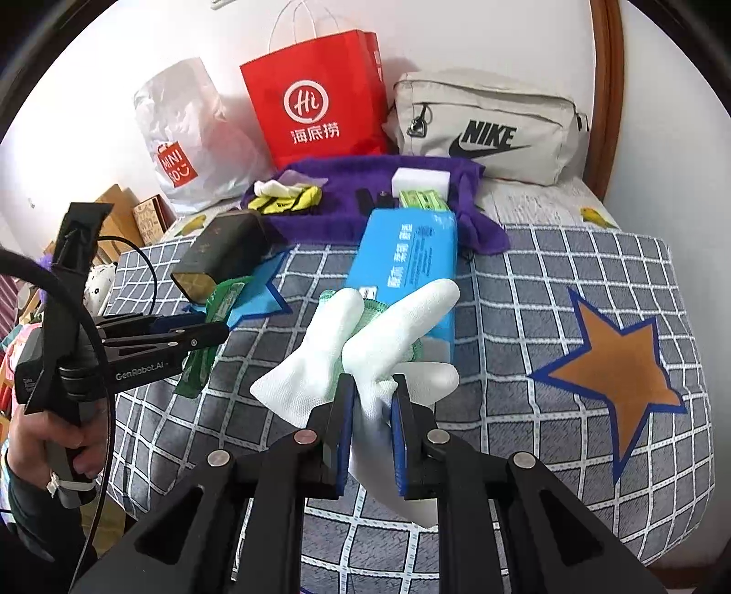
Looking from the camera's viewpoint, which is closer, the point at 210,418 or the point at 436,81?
the point at 210,418

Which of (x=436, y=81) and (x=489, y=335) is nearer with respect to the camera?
(x=489, y=335)

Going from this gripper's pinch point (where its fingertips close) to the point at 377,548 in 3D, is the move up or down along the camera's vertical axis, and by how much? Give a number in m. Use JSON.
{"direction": "down", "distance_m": 0.119}

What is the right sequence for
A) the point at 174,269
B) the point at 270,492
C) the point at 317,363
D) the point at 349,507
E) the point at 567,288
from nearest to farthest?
the point at 270,492 < the point at 317,363 < the point at 349,507 < the point at 567,288 < the point at 174,269

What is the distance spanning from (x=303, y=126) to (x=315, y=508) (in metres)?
0.55

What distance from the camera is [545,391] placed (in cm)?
18.5

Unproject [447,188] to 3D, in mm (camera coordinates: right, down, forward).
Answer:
(107, -171, 356)

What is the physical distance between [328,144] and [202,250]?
0.30 meters

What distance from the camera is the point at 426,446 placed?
7.4 centimetres

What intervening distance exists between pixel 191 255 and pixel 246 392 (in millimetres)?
182

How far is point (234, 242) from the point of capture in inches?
11.62

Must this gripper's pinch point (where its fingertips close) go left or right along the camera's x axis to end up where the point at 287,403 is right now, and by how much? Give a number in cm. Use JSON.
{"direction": "left", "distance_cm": 4.1}

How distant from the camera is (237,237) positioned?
0.984 feet

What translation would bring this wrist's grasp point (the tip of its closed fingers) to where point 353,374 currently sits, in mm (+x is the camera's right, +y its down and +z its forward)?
(-8, -11, -16)

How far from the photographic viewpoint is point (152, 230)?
740 mm

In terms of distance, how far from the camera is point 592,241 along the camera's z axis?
0.27 metres

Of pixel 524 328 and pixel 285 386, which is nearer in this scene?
pixel 285 386

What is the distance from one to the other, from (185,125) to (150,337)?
450 mm

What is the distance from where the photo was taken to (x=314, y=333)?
0.13 metres

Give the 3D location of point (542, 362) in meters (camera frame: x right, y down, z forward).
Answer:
(0.144, 0.043, 0.203)

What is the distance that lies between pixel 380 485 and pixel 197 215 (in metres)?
0.63

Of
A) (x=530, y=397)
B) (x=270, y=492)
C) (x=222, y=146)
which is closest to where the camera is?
(x=270, y=492)

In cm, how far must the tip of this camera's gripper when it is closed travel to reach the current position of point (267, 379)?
5.2

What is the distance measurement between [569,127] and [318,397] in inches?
21.99

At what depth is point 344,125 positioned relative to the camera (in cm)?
40.8

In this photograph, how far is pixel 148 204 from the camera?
2.238 feet

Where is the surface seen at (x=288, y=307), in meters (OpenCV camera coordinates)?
(-0.087, -0.003, 0.288)
